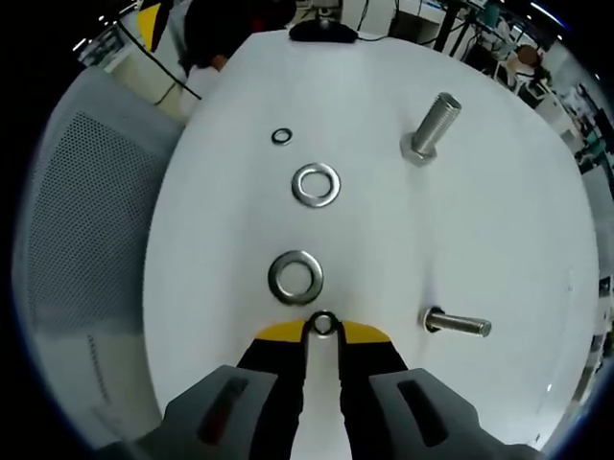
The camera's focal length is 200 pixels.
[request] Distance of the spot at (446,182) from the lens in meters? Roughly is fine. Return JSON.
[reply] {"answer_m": 0.15}
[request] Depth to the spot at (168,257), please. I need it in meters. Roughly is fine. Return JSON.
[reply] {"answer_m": 0.13}
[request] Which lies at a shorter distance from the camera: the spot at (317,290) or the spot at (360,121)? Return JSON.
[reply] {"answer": "spot at (317,290)"}
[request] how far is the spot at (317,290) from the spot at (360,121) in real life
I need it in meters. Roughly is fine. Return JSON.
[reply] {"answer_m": 0.15}
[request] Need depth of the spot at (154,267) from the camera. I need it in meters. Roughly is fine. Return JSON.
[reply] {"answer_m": 0.13}
